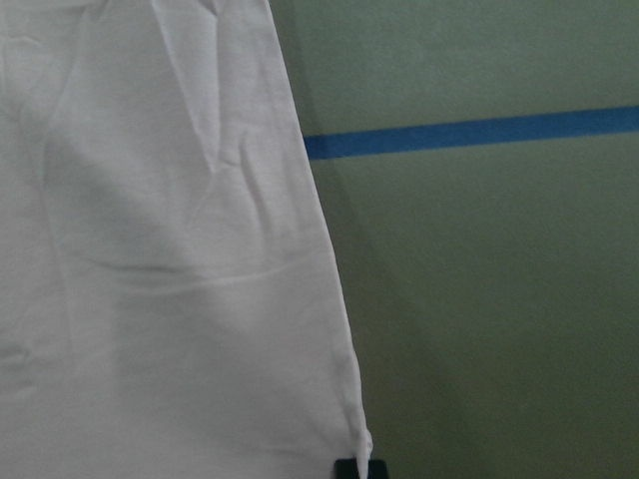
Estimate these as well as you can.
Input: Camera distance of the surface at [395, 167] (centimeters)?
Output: Looks like 18.1 centimeters.
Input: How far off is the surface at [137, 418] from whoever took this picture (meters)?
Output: The depth is 0.178 meters.
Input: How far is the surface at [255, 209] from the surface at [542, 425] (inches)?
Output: About 5.3 inches, straight-line.
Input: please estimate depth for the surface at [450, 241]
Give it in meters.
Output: I'd estimate 0.177 meters.
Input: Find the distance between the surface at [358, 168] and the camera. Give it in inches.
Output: It's roughly 7.1 inches from the lens.
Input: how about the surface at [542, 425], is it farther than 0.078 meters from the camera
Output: Yes
